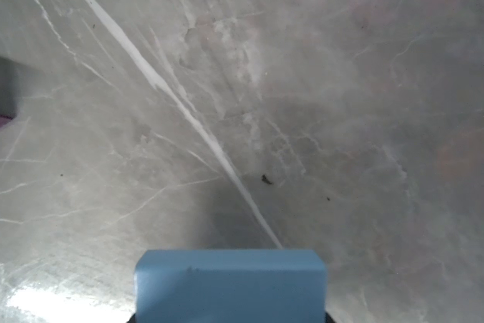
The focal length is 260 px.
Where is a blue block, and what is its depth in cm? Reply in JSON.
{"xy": [219, 302], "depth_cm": 7.8}
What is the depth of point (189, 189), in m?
0.12
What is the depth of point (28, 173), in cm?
11.9
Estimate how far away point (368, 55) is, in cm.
12.1
